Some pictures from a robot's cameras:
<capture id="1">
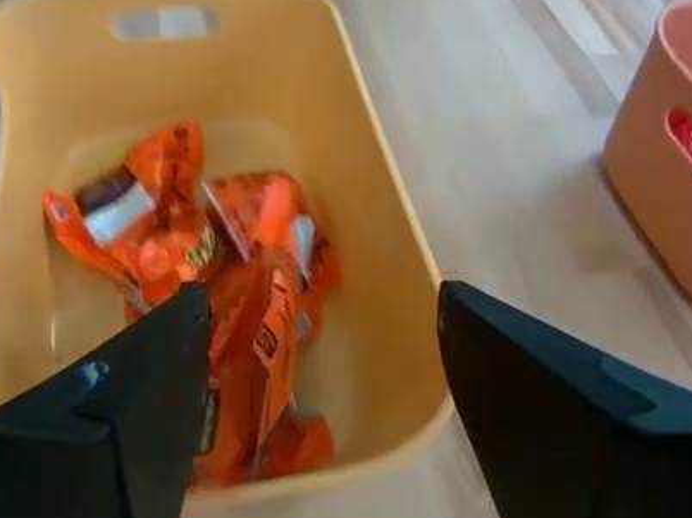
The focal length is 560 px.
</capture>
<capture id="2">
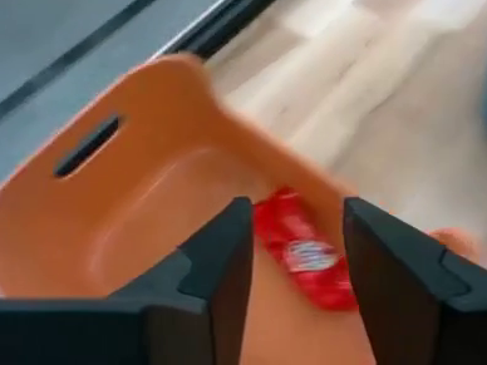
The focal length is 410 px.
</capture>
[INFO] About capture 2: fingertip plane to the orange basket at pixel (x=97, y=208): 4.5 in.
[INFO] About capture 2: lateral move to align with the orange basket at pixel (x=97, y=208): 4.3 in to the left.
